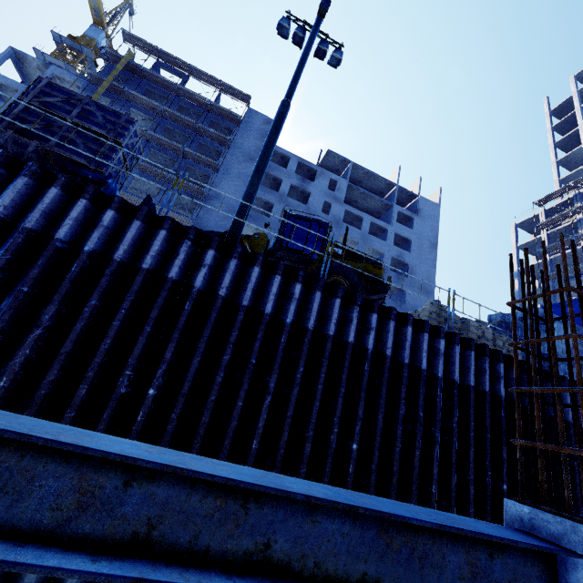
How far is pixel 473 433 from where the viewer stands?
22.5ft

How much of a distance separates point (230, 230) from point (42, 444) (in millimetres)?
6500

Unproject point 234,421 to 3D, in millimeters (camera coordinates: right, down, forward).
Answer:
(-1024, 2334, 5242)

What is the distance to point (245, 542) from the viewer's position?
1305mm

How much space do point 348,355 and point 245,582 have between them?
5382 mm

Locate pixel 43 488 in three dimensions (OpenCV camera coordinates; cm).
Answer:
(-97, 77, 114)

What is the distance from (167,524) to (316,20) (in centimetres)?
1489

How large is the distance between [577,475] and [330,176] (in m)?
38.6

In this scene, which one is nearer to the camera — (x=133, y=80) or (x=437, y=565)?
(x=437, y=565)

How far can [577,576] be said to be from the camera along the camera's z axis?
170cm

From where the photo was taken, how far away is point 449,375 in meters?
7.23

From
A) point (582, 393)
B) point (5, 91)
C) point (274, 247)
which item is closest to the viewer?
point (582, 393)

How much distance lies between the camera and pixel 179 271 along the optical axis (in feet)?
18.9

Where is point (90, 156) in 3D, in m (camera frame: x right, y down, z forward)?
(-4.25, -2.86, 6.17)

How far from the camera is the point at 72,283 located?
5066mm

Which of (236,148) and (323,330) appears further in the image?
(236,148)

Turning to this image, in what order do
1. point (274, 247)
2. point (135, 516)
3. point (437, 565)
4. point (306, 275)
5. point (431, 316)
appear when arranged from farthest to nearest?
point (274, 247) > point (431, 316) > point (306, 275) > point (437, 565) > point (135, 516)

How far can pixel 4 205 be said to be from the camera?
16.6 ft

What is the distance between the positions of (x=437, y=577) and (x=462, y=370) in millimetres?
6968

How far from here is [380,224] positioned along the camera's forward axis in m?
40.5

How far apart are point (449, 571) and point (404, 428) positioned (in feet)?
17.7

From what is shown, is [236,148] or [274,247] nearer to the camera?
[274,247]

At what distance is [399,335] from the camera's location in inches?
281
